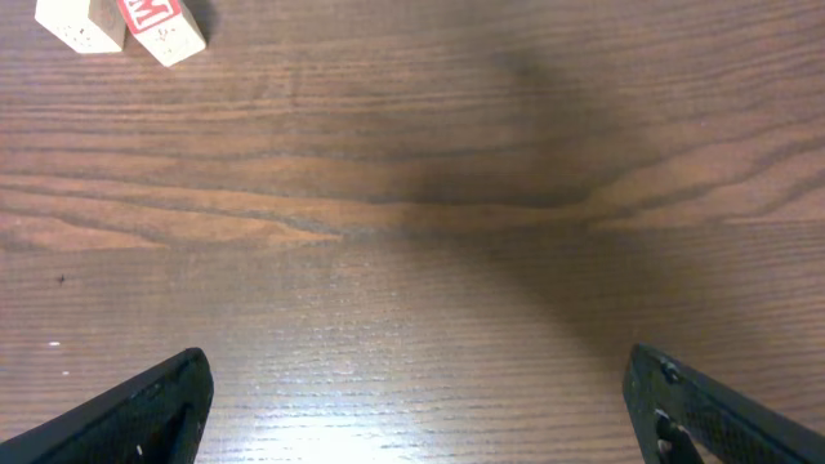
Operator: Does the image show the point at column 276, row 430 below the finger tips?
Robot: Yes.
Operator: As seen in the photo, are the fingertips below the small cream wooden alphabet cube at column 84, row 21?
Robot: Yes.
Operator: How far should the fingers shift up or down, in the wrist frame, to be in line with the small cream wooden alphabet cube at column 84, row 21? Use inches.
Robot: 3.2 in up.
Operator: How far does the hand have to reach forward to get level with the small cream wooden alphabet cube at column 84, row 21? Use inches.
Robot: ~7.7 in.
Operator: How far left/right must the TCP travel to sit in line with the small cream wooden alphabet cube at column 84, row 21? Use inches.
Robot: 7.4 in to the left.
